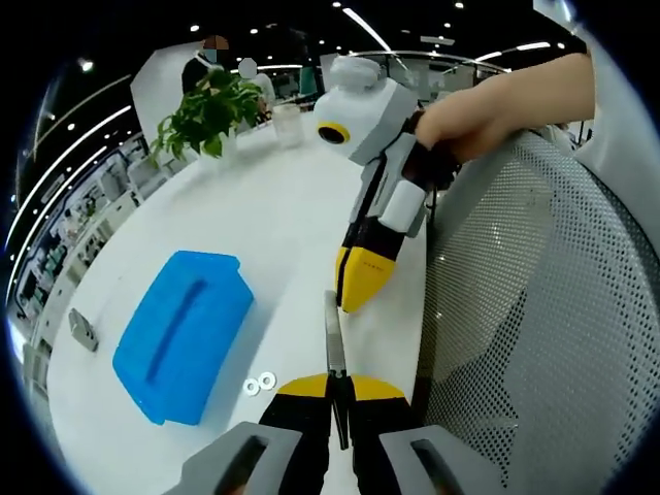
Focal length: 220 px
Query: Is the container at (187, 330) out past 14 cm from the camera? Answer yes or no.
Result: Yes
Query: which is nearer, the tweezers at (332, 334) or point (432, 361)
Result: The tweezers at (332, 334)
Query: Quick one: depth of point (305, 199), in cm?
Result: Approximately 33.5 cm
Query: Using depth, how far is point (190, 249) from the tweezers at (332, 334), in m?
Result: Approximately 0.308 m
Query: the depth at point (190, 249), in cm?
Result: Approximately 30.1 cm
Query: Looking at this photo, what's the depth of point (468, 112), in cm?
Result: Approximately 11.0 cm
